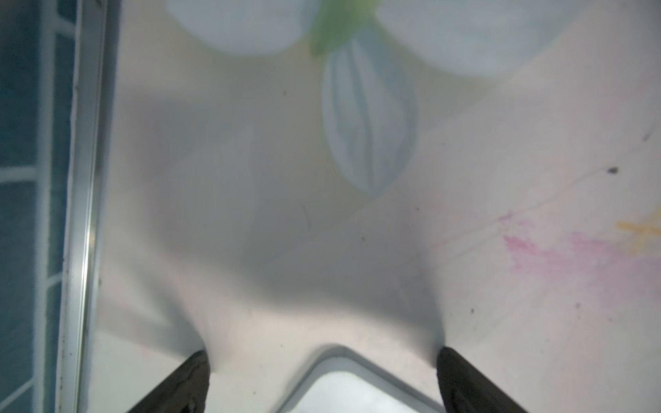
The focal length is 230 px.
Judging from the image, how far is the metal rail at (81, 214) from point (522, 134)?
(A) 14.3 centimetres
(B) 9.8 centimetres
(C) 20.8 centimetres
(A)
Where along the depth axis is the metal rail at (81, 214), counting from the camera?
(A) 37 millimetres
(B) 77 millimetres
(B)
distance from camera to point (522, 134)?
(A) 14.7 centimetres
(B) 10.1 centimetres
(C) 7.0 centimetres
(C)
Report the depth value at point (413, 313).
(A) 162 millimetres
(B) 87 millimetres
(B)
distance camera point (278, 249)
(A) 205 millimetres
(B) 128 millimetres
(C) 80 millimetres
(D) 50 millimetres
(C)
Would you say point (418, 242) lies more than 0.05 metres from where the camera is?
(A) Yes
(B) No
(A)
